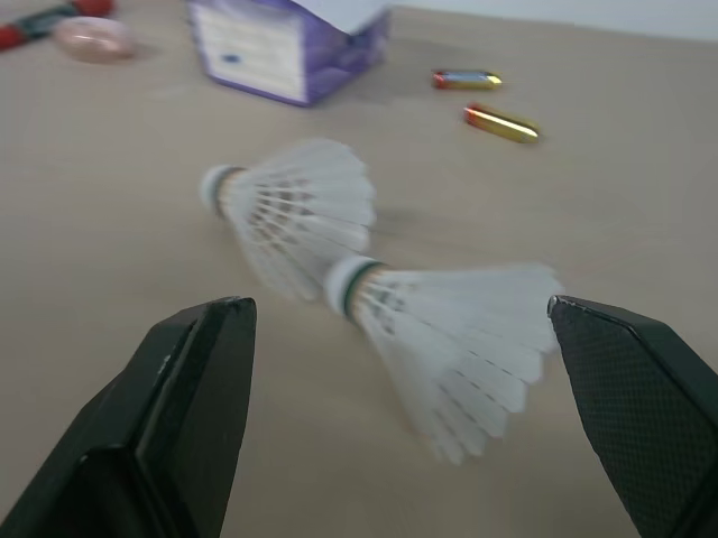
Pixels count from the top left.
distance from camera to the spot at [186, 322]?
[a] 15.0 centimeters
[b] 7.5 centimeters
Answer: [b] 7.5 centimeters
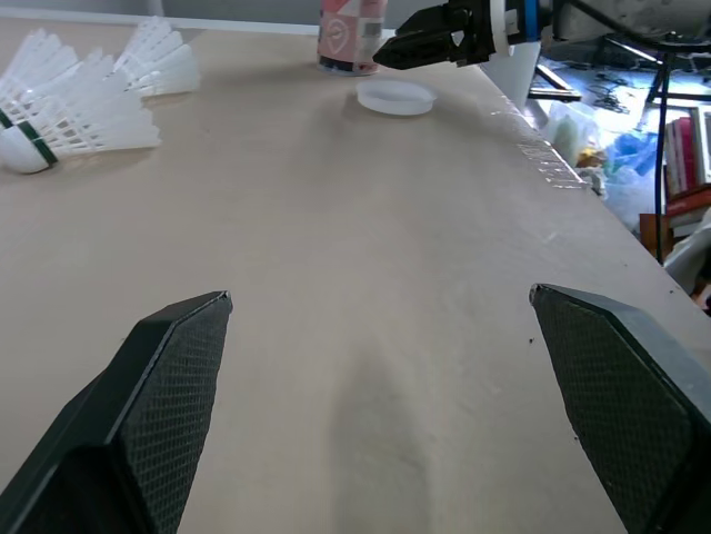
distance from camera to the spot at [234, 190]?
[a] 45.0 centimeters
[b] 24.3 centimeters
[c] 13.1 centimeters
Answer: [b] 24.3 centimeters
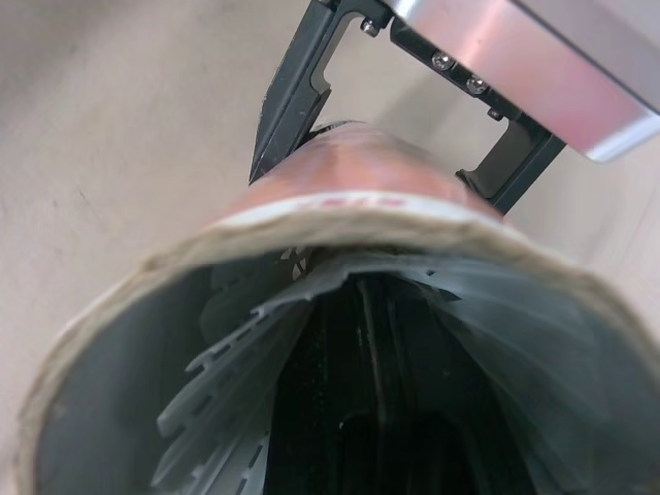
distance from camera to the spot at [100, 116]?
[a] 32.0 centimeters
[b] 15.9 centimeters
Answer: [b] 15.9 centimeters
